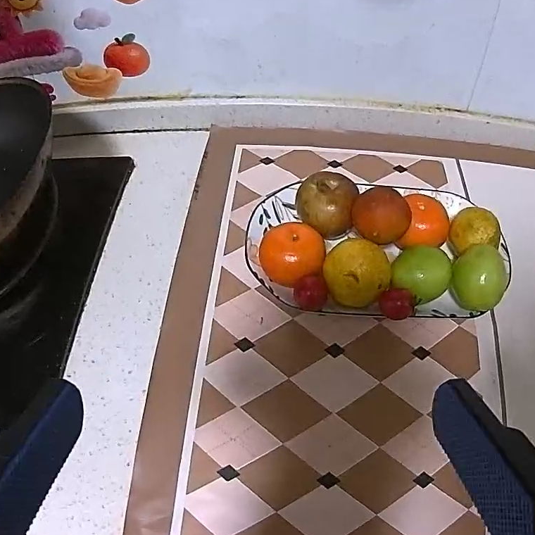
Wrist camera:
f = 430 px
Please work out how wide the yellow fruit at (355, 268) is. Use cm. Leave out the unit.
5.8
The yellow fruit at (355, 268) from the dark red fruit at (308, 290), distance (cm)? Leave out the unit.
4.5
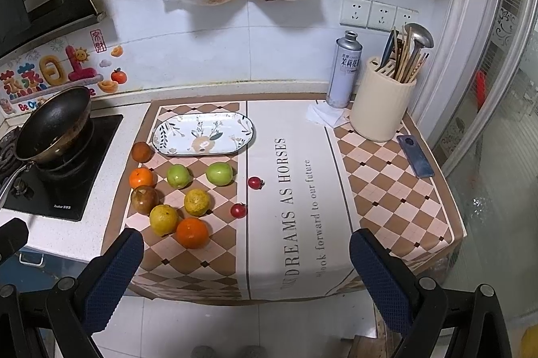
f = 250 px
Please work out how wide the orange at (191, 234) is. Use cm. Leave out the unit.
6.6
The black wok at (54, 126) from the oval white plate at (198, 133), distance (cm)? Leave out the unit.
52.3
